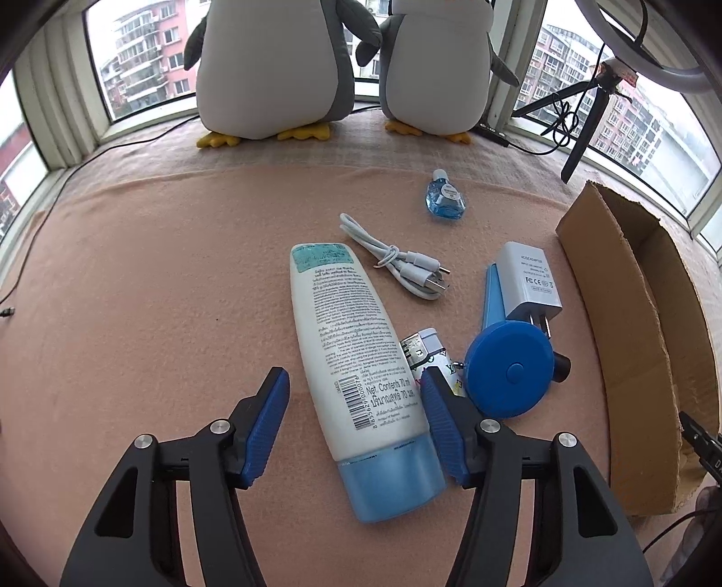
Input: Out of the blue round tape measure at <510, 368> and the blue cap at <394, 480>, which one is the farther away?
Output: the blue round tape measure
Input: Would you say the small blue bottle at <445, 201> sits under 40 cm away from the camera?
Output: yes
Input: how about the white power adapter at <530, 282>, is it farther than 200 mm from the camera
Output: no
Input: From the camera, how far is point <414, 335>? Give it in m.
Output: 0.133 m
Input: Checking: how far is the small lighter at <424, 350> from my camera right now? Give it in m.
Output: 0.128 m
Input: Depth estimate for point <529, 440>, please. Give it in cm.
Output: 6.7 cm
